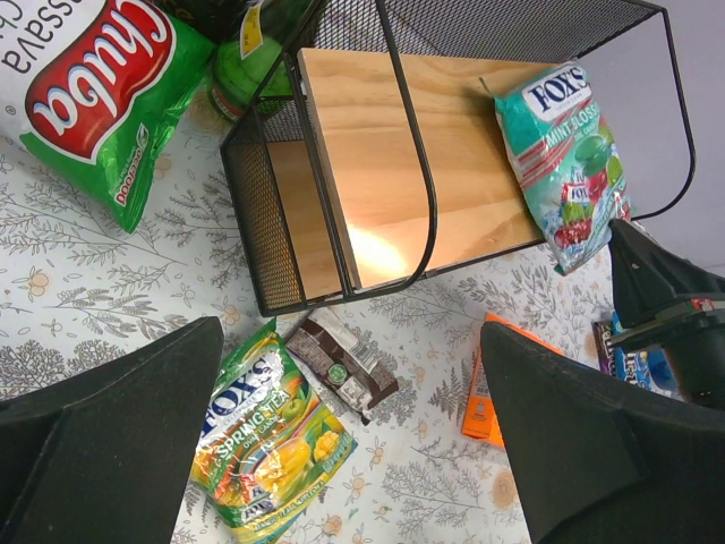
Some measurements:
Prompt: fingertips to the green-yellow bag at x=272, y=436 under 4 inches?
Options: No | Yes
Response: No

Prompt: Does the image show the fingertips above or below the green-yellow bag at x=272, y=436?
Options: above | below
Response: above

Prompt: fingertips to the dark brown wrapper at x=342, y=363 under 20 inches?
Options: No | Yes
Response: Yes

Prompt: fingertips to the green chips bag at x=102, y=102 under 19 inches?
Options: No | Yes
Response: Yes

